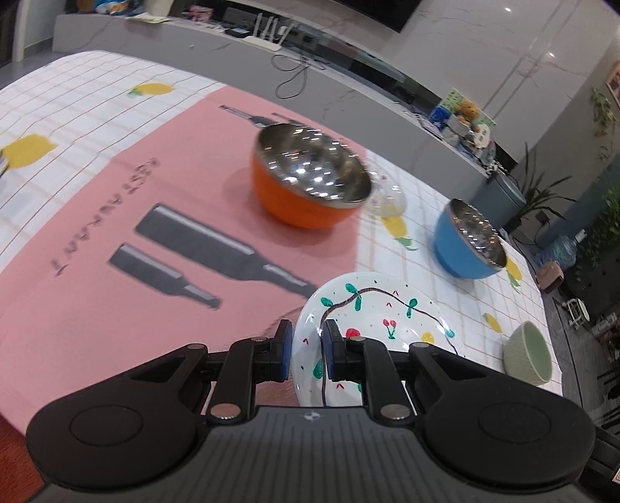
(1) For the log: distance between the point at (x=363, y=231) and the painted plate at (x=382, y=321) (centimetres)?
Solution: 18.3
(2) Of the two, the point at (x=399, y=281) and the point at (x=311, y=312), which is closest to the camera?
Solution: point at (x=311, y=312)
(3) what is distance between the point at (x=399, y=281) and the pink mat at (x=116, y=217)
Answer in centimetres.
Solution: 25.0
